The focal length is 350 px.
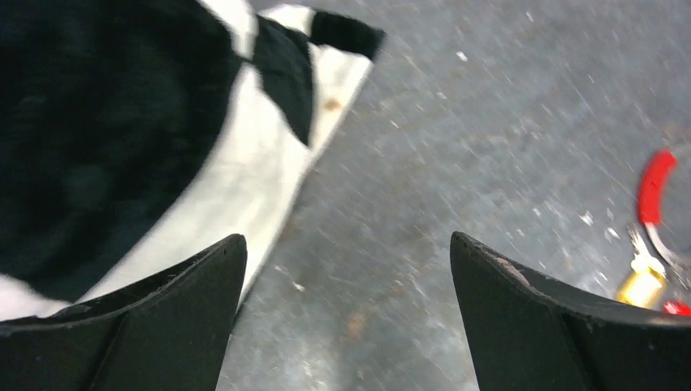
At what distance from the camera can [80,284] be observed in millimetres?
167

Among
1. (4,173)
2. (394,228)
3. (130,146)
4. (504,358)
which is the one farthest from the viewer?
(394,228)

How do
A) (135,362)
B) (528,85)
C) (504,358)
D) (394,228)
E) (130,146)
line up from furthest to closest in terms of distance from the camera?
(528,85), (394,228), (130,146), (504,358), (135,362)

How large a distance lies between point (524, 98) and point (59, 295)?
39.7 centimetres

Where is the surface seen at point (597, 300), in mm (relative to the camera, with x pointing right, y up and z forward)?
(57, -24, 80)

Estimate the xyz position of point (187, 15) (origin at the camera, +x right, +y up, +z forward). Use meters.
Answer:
(-0.082, 0.091, 0.175)

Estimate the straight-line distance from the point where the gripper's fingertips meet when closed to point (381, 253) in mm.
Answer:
166

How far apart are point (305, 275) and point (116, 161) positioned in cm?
18.2

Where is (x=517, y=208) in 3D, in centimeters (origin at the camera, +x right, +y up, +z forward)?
(15.3, -1.1, 32.3)

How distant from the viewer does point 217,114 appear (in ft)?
0.643

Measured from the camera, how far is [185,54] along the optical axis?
174 mm

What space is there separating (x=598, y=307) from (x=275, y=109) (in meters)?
0.223

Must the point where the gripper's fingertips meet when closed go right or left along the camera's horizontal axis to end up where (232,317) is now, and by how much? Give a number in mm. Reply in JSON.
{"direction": "left", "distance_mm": 43}

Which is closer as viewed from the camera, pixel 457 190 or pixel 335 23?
pixel 457 190

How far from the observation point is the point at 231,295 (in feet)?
0.425

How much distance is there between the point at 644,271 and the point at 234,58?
369 millimetres

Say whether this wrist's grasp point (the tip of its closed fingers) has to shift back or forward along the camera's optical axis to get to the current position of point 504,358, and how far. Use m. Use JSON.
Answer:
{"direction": "back", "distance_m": 0.052}

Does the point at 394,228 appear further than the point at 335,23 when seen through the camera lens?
No

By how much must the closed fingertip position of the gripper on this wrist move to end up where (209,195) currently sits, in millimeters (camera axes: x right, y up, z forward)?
(-81, 19, 57)

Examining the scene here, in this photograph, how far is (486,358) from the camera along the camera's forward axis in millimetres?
110

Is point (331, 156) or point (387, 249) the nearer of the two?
point (387, 249)

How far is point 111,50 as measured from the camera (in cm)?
14.3

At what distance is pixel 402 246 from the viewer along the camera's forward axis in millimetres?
311

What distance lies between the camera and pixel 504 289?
9.6 centimetres

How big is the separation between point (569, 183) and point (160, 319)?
0.355 metres

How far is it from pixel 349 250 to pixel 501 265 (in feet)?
0.696

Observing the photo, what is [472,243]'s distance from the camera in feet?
0.424
